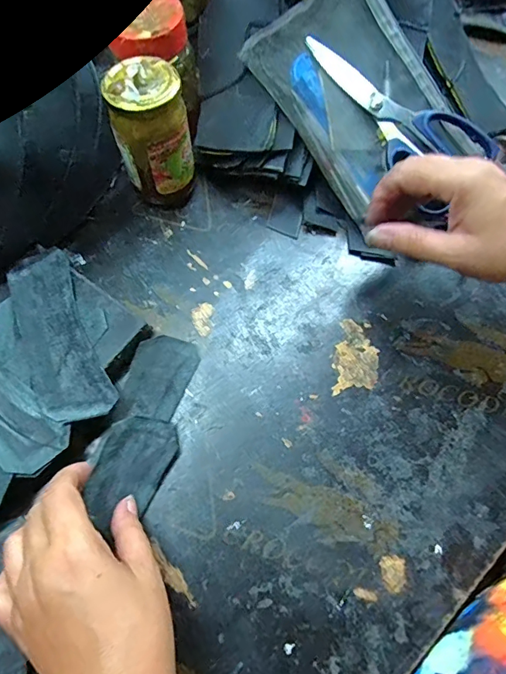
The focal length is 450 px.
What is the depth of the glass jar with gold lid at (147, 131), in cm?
38.1
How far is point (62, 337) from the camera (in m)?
0.344
